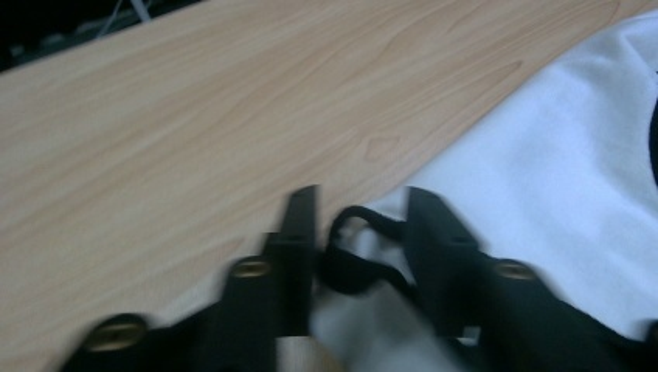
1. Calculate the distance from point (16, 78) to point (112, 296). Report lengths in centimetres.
17.9
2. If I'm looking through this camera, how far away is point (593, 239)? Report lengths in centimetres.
12.2
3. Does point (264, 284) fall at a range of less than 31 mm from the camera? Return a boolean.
False
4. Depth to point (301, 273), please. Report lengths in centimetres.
7.3
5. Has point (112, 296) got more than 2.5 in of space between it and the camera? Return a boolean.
True
